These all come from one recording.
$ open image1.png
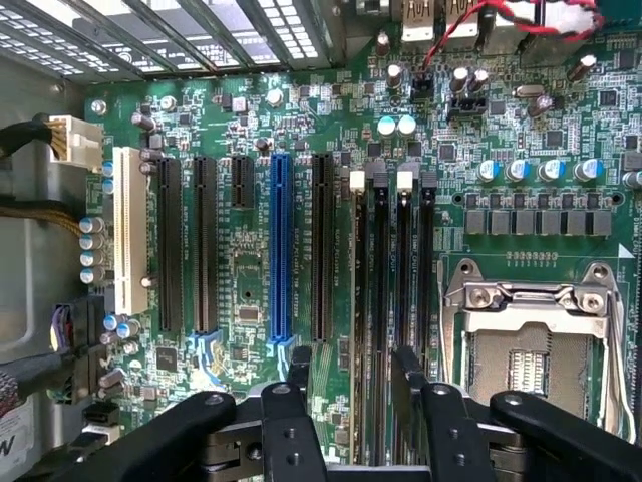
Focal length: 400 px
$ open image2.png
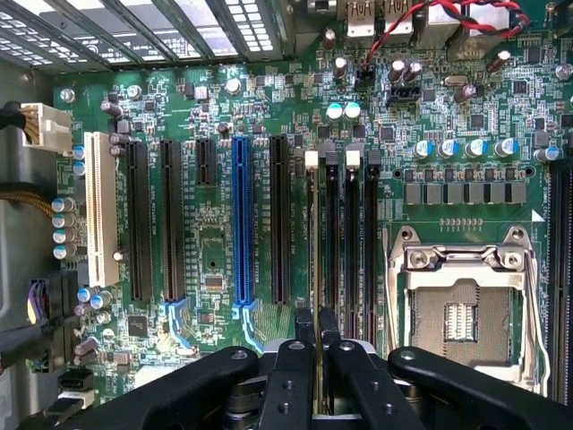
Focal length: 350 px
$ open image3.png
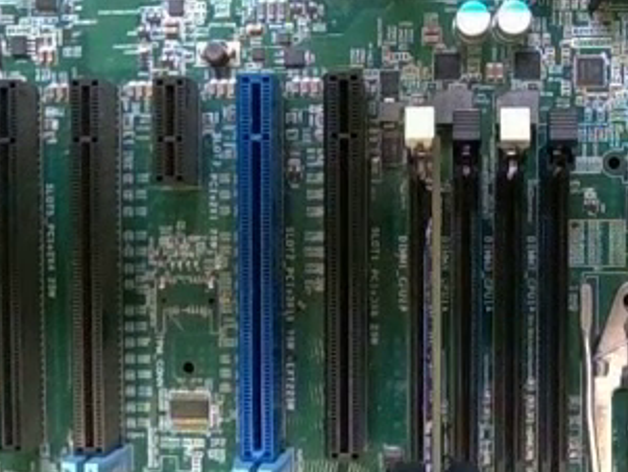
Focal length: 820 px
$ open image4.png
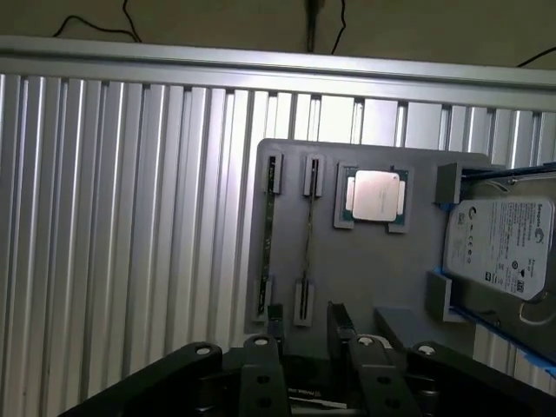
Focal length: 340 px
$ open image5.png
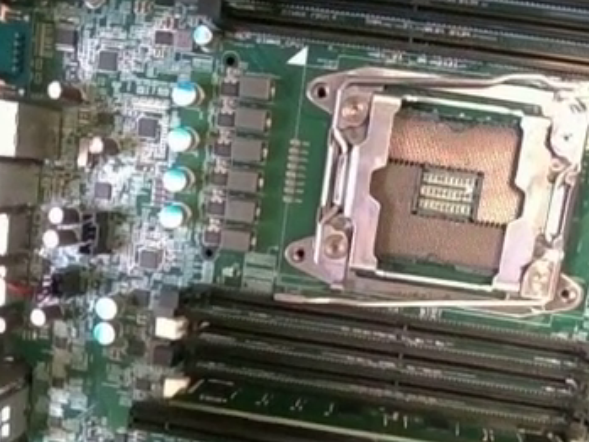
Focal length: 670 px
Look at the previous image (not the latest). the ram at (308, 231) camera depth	305 millimetres.
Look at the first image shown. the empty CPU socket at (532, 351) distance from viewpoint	177 millimetres.
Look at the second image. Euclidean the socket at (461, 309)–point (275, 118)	143 millimetres.
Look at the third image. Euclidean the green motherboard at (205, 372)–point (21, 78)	86 millimetres.
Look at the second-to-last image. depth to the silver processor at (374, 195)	290 millimetres.
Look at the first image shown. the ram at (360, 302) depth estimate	190 millimetres.
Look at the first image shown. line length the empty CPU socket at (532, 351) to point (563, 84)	120 millimetres.
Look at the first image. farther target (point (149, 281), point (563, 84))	Point (149, 281).
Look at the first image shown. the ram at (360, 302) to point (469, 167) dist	81 millimetres.
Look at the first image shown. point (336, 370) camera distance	197 millimetres.
